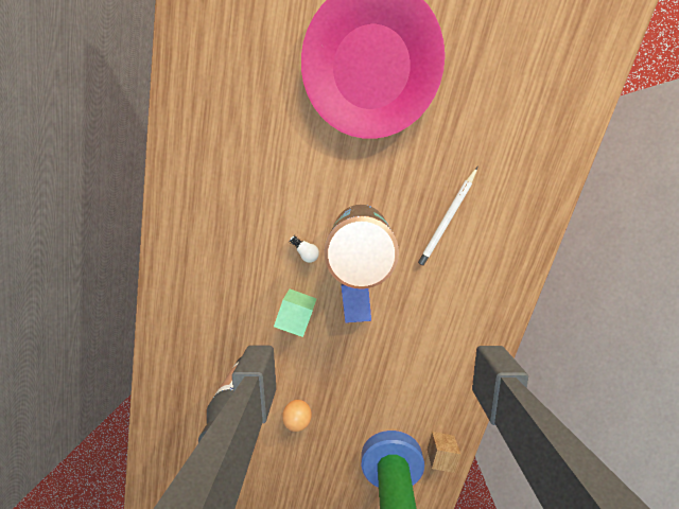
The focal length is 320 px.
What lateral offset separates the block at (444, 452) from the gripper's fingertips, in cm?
Right by 12 centimetres
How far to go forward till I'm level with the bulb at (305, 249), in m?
Approximately 0.27 metres
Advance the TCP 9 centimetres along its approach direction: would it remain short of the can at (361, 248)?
Yes
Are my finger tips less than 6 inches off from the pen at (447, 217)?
No
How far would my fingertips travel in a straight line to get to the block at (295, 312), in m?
Approximately 0.28 metres
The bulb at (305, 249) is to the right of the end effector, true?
No
